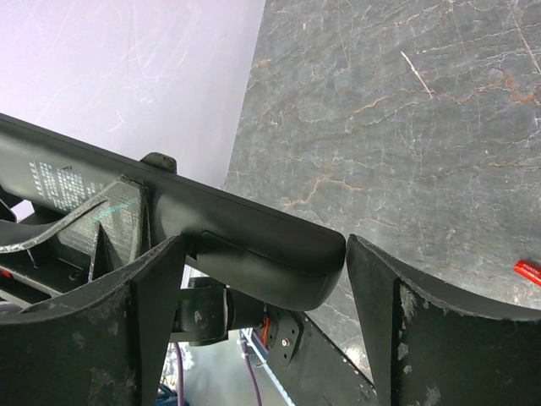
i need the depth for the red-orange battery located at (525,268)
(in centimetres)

23.2 centimeters.

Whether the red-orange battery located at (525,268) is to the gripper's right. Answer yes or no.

Yes.

